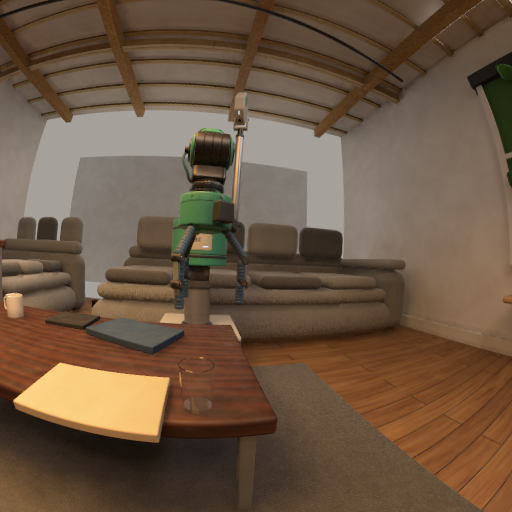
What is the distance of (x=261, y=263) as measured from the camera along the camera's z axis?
3107 millimetres

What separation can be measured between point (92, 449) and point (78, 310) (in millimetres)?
2467

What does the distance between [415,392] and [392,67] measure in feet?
10.591

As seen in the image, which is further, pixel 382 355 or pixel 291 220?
pixel 291 220

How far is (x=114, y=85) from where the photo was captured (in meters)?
2.550

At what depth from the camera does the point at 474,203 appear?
5.456 ft

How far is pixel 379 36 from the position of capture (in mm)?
1632

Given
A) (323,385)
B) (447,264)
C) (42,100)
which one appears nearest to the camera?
(323,385)

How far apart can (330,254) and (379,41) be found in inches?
112.90

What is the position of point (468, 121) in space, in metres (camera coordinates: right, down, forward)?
(2.266, -1.434, 1.549)

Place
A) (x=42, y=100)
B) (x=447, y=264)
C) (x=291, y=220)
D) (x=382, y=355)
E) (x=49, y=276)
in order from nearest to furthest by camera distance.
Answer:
1. (x=382, y=355)
2. (x=49, y=276)
3. (x=447, y=264)
4. (x=42, y=100)
5. (x=291, y=220)

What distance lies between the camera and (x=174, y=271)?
0.358 metres

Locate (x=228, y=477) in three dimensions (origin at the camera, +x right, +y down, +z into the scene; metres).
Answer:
(-0.090, 0.722, 0.543)

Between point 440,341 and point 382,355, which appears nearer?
point 382,355

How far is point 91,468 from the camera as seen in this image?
429 mm

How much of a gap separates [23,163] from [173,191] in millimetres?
3623

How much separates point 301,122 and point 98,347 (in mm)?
4402

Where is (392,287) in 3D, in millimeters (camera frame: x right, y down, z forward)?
(1485, 343, 2310)

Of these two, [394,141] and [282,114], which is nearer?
[394,141]

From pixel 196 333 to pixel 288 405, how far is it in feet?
1.977

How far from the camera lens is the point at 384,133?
297.9 cm

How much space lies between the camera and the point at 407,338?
2033mm

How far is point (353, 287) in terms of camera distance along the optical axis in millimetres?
2308
